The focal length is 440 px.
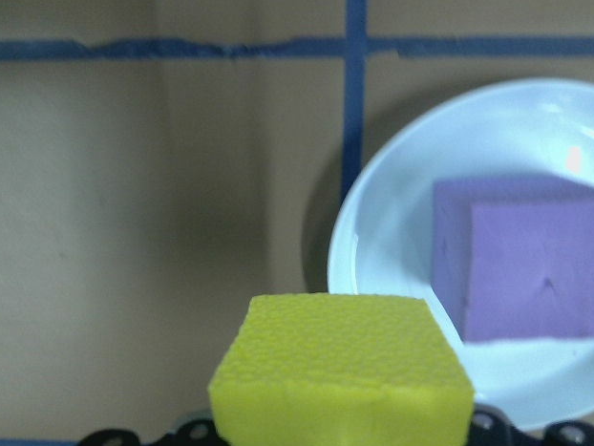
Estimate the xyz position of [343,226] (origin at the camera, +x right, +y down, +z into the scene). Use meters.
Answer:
(0.024, 0.002, 0.229)

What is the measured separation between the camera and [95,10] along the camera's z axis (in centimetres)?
21.6

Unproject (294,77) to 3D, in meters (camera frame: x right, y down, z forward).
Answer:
(-0.001, -0.073, 0.220)

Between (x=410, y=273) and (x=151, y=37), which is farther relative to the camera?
(x=410, y=273)

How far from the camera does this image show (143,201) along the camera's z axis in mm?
242

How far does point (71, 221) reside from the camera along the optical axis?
0.25 m

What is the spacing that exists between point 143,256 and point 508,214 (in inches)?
7.43

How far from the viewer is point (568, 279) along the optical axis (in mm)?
184

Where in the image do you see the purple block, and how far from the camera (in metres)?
[524, 260], 0.183 metres

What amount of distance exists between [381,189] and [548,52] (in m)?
0.10

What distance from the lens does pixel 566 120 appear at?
214 millimetres

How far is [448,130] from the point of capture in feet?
0.71

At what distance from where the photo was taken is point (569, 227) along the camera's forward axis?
0.590 feet

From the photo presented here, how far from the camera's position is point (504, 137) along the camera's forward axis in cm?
21.9

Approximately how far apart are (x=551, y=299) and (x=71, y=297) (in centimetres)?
25.2

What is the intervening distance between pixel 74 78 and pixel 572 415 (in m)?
0.32

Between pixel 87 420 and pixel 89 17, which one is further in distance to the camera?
pixel 87 420
